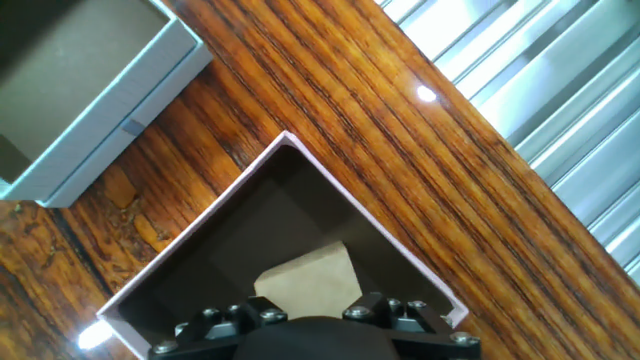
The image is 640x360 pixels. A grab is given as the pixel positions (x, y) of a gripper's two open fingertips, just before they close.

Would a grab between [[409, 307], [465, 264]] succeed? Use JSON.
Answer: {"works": true}

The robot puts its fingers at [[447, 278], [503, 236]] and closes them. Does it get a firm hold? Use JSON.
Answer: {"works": false, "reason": "finger_hits_object"}

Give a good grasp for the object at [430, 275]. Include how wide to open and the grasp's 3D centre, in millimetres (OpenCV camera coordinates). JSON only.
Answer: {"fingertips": [[376, 254], [406, 225]], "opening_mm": 26, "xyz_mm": [42, 40, 281]}

